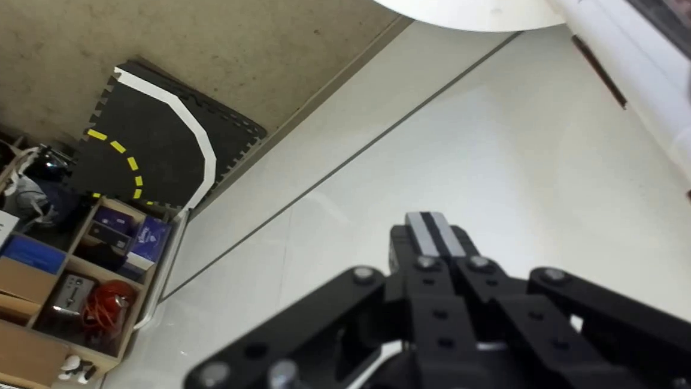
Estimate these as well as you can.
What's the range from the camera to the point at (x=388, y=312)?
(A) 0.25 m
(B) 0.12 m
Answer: B
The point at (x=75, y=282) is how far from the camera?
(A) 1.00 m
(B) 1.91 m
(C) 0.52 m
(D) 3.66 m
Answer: B
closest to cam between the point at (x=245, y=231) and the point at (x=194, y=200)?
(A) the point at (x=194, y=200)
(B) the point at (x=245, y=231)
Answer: B
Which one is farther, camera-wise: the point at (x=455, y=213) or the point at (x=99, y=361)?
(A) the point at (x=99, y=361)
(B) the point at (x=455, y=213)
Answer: A
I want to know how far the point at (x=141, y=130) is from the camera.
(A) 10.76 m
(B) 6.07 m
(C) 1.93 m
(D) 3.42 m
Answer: C
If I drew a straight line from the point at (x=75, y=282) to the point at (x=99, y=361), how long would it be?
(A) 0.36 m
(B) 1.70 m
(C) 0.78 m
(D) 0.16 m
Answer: A
